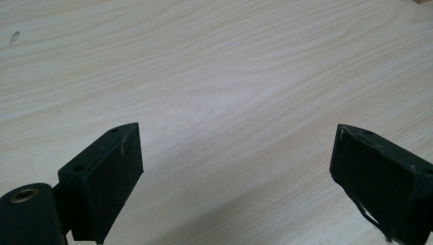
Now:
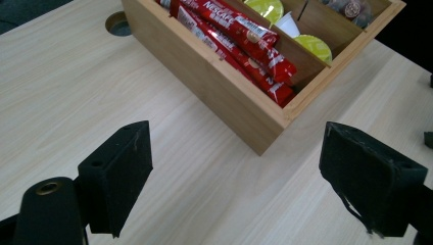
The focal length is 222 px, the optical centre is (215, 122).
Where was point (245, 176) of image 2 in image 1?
[405, 12]
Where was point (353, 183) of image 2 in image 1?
on the gripper
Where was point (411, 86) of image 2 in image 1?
out of view
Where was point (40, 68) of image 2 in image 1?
out of view
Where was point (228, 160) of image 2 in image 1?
[389, 0]
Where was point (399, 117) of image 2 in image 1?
out of view
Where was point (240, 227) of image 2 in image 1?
[399, 36]
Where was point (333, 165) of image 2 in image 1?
on the gripper
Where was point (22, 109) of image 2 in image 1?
out of view
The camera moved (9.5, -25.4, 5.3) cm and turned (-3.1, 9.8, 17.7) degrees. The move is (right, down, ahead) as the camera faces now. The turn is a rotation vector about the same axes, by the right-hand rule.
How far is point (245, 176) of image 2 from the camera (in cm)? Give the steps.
In image 1: (405, 12)
Lens distortion: small
With the camera's turn undone = (405, 12) rotated by (3.1, -9.8, -17.7) degrees = (314, -34)
Disparity in y = -34 − 176 = -210 px
Pixels from centre = -34 − 122 = -156 px
Depth = (focal length × move down − pixels from centre × move ahead) ÷ disparity = (222 × (-25.4) − (-156) × 5.3) ÷ (-210) = (-5638.8 − (-826.8)) ÷ (-210) = -4812 ÷ (-210) = 22.9 cm
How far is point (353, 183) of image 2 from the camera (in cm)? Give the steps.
In image 1: it moves with the camera, so can't triangulate
Depth by eye ≈ 7.8 cm
